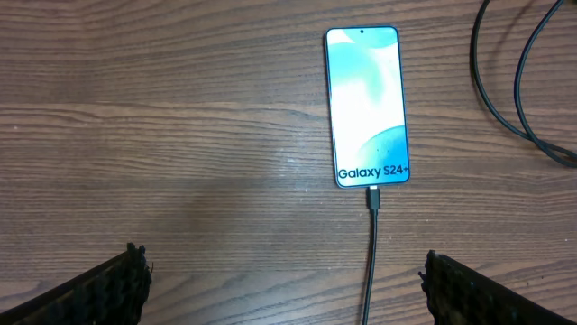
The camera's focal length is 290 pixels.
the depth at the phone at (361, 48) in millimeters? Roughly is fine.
roughly 289 mm

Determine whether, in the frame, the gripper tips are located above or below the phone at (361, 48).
below

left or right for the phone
right

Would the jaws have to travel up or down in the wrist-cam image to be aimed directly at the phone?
up

